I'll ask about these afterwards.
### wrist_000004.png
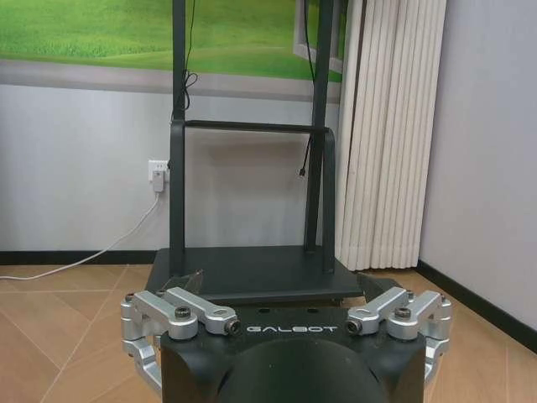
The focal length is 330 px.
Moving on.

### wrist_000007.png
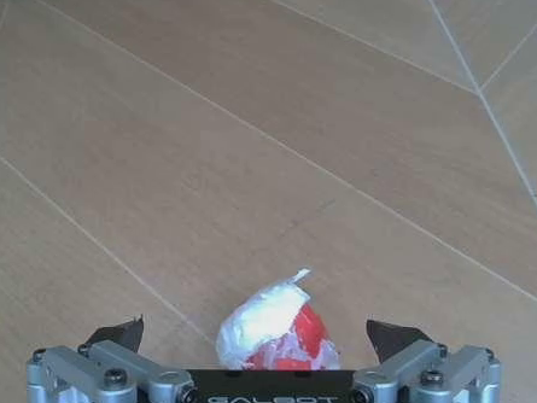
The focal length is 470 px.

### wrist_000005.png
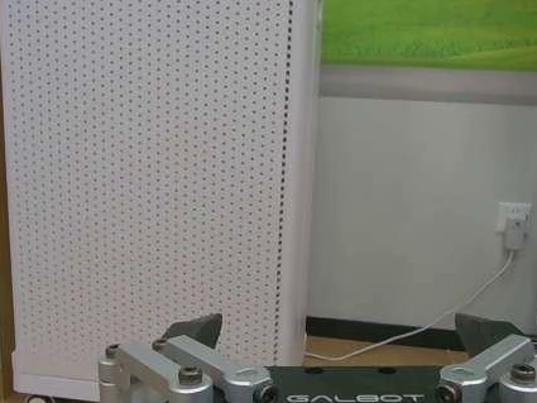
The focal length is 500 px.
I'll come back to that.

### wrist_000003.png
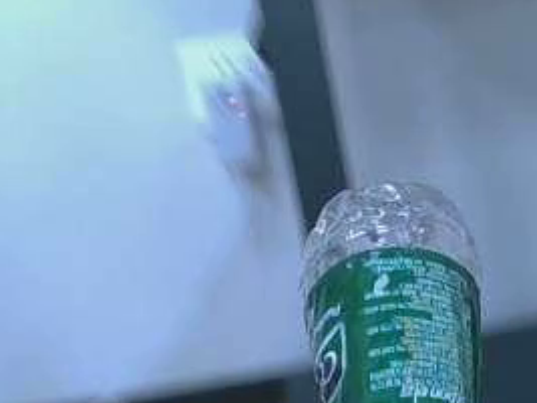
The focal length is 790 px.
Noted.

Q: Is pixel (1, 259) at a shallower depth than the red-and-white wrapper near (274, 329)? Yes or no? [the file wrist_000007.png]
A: no
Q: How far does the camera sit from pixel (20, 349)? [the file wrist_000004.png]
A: approx. 2.7 feet
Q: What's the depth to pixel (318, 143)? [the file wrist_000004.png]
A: approx. 4.2 feet
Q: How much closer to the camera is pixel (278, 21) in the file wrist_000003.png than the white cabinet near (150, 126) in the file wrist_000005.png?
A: 1.1 feet
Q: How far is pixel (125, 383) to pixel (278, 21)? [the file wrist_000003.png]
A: approx. 1.8 feet
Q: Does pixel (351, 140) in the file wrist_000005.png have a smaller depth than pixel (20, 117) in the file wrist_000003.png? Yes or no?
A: no
